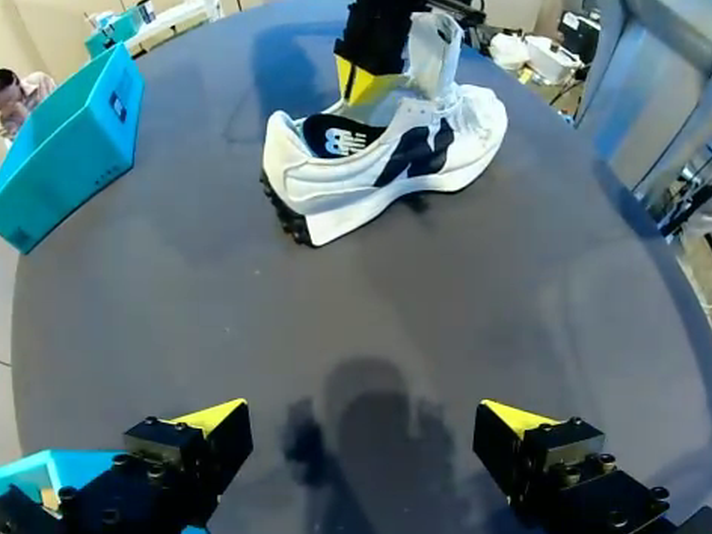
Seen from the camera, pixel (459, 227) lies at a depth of 30.6 cm.
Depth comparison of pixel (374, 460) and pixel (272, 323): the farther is pixel (272, 323).
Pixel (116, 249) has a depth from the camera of 32.5 cm.
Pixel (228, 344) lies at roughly 26.5 cm from the camera.
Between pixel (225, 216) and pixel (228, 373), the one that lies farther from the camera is pixel (225, 216).
